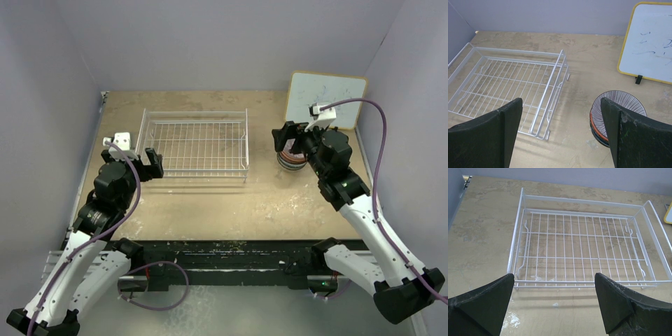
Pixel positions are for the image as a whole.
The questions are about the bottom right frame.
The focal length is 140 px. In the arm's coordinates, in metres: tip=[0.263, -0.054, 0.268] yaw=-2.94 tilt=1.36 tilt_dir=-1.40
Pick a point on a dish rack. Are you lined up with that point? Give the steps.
Dish rack: pixel (587, 255)
Going straight down, the gripper lands at: (545, 308)
Offset right in the image ≈ 0.133 m
Offset up in the image ≈ 0.171 m
Image right, in the arm's axes = (cos(yaw), sin(yaw)) = (cos(-2.94), sin(-2.94)) = (-0.980, -0.200)
Image up, in the arm's axes = (-sin(yaw), cos(yaw)) = (0.200, -0.980)
Move = offset right × image right + offset up × image up = 0.133 × (-0.980, -0.200) + 0.171 × (0.200, -0.980) = (-0.096, -0.194) m
New position = tip + move = (0.263, -0.054) + (-0.096, -0.194) = (0.167, -0.248) m
Length of the move = √((-0.096)² + (-0.194)²) = 0.216 m
Lined up (within 0.02 m)? 0.216 ≥ 0.02, so no
